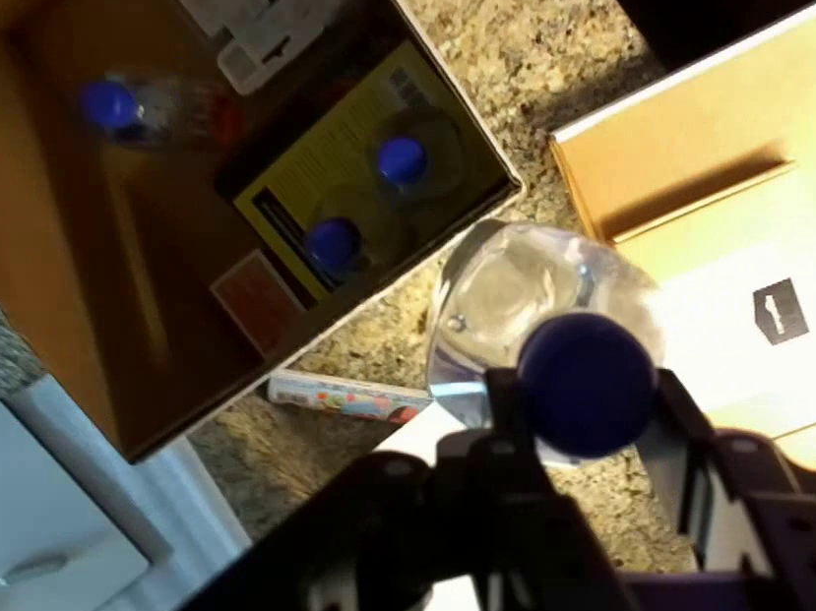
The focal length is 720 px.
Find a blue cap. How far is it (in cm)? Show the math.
Pixel: (584, 371)
Edges: (587, 313), (587, 458)
Apparent span = 458 - 313 = 145 px
True span ~ 3.1 cm
Depth = focal length * true span / apparent span = 720 * 3.1 / 145 = 15.4 cm
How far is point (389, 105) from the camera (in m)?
0.614
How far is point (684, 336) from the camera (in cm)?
65.0
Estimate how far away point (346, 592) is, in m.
0.098
